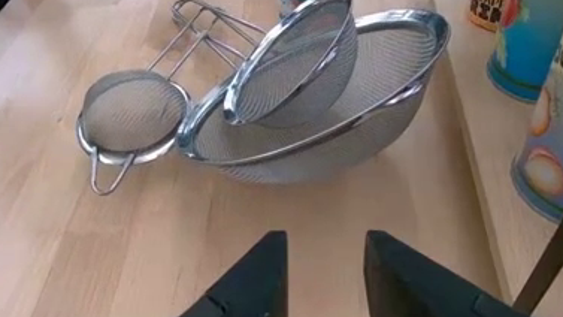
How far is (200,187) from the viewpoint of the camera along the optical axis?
33.4 centimetres

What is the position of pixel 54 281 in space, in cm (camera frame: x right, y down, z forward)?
(-13.7, 7.5, 29.2)

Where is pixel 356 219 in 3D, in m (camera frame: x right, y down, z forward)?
(0.047, 0.038, 0.303)

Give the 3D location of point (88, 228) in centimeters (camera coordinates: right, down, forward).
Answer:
(-12.6, 4.6, 31.9)

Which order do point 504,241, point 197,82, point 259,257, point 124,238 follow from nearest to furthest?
1. point 259,257
2. point 504,241
3. point 124,238
4. point 197,82

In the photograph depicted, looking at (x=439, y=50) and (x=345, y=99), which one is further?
(x=345, y=99)

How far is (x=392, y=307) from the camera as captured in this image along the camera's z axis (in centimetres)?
8.6

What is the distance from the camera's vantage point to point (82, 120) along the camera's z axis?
1.134 feet

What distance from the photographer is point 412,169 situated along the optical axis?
32.8 centimetres

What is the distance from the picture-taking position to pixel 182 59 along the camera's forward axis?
1.447 ft

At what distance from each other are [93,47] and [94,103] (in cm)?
15.4

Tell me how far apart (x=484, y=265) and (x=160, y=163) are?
8.93 inches

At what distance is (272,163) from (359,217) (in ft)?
0.303

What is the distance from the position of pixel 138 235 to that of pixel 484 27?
0.285 metres

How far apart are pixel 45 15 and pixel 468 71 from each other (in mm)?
442

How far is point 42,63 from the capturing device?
1.529 ft

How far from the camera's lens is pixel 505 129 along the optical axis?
0.933ft

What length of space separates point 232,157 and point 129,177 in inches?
3.86

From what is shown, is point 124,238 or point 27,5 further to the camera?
point 27,5

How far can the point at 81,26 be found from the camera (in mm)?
508

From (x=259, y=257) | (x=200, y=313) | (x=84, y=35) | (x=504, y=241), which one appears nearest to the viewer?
(x=200, y=313)

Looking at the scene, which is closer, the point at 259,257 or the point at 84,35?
the point at 259,257

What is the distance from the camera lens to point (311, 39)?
33.1 centimetres
